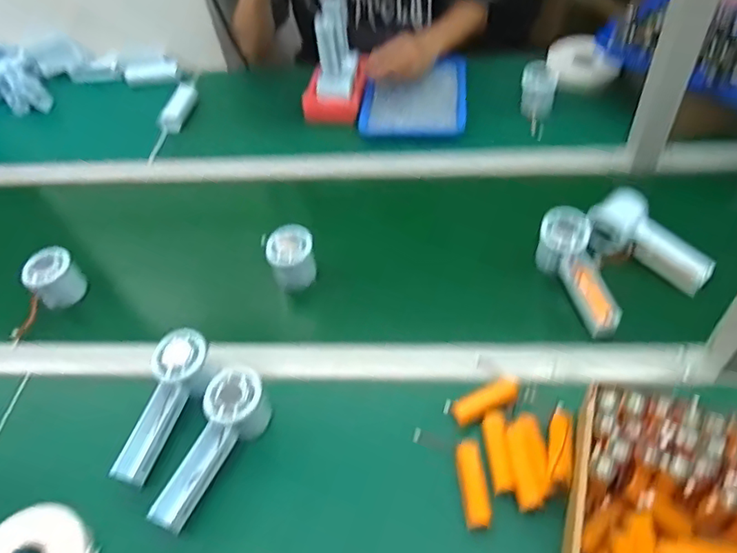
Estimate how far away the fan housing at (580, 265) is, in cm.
65.8
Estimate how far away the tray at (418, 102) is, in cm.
95.6
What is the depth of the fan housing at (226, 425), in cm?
54.0
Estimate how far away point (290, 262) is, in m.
0.679
